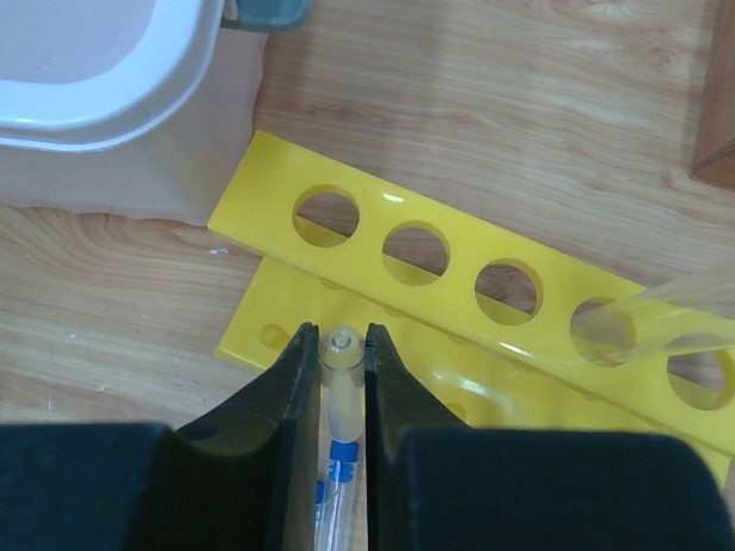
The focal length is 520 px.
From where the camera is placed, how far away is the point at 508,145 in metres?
0.273

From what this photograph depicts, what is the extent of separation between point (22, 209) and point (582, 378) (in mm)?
274

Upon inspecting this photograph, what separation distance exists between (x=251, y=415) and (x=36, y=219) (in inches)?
9.44

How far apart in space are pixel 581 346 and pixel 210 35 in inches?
5.39

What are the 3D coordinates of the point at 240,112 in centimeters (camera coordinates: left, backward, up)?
(5.5, -22.3, 7.1)

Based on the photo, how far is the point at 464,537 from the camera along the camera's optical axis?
3.0 cm

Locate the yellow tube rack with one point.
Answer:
[534,301]

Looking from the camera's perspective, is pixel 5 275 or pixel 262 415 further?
pixel 5 275

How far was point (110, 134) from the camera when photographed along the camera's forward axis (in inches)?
4.75

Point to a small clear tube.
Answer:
[342,369]

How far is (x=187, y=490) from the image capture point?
43 millimetres

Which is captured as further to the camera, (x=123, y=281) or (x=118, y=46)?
(x=118, y=46)

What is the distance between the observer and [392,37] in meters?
0.288

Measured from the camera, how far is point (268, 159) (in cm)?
17.3

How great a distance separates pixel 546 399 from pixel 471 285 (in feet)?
0.316

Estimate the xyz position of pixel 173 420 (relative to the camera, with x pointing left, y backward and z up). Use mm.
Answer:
(90, -239, -67)

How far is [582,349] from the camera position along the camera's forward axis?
0.518ft

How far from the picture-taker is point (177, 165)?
0.169 m

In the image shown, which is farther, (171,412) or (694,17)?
(694,17)
